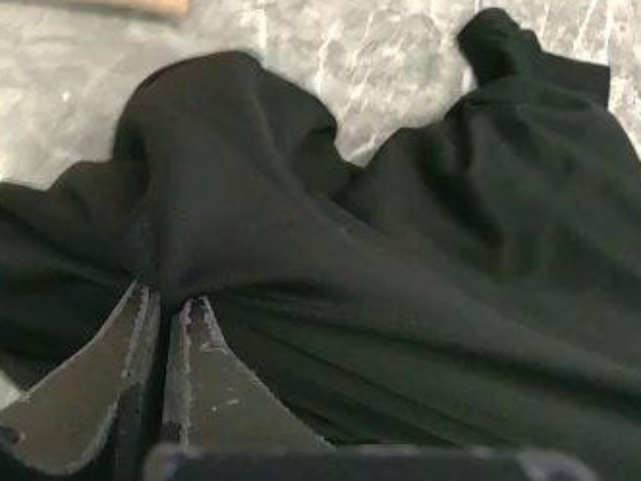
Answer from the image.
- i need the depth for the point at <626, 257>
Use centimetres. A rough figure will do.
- About 43 centimetres
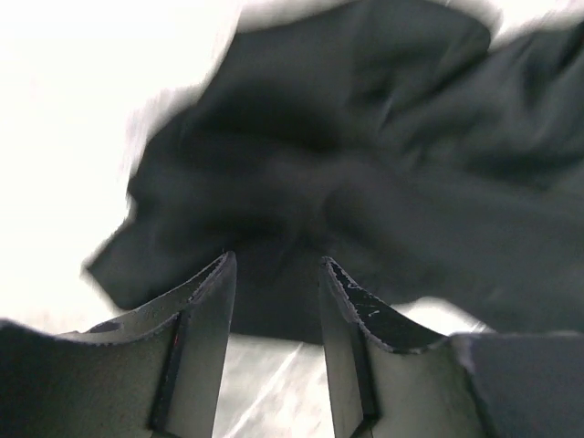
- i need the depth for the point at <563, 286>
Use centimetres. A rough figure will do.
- About 28 centimetres
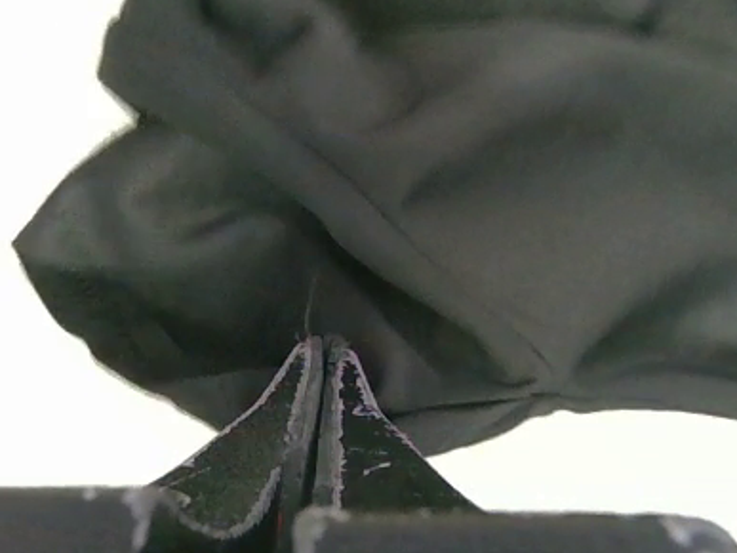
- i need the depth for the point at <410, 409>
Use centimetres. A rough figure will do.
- About 24 centimetres
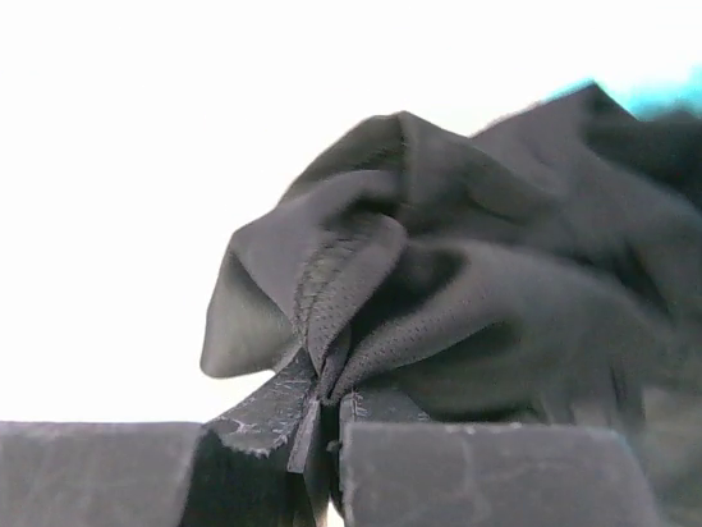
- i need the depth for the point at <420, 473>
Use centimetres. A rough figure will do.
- About 3 centimetres
